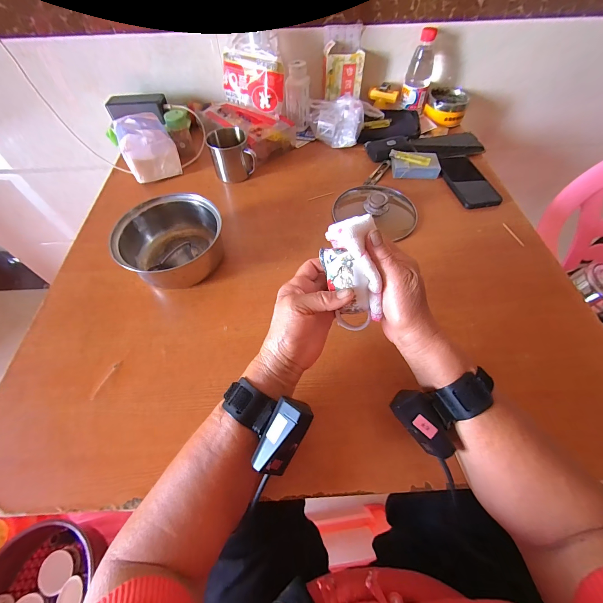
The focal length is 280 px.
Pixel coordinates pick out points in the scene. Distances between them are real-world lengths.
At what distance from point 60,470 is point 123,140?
0.56m

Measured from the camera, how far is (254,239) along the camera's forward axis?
0.52 metres

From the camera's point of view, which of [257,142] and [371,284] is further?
[257,142]

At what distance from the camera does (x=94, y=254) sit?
504mm

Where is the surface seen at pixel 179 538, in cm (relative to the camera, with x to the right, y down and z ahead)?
(-10.6, 20.5, 24.5)

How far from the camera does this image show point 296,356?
298 millimetres

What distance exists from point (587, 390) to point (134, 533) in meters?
0.53

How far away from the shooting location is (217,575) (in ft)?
1.10

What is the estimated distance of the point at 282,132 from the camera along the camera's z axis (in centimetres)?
64.1

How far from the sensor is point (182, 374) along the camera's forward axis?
386mm

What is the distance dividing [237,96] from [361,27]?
311 mm

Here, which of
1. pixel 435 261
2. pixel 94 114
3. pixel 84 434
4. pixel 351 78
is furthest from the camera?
pixel 94 114

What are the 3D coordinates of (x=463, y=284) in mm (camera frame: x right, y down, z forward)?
(267, -29, 467)

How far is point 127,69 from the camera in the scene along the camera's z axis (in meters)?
0.68

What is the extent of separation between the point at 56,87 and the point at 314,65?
2.035 ft

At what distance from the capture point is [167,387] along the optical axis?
37.7cm

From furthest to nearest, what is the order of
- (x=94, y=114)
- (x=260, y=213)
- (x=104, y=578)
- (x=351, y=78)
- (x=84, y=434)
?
1. (x=94, y=114)
2. (x=351, y=78)
3. (x=260, y=213)
4. (x=84, y=434)
5. (x=104, y=578)

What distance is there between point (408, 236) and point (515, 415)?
33.6cm

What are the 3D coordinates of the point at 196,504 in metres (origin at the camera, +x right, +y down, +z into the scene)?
(-0.094, 0.183, 0.254)

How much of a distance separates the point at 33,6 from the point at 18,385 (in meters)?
0.77

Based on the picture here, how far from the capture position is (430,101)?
28.12 inches

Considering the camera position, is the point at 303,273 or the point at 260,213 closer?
the point at 303,273

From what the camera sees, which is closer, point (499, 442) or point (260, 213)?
point (499, 442)
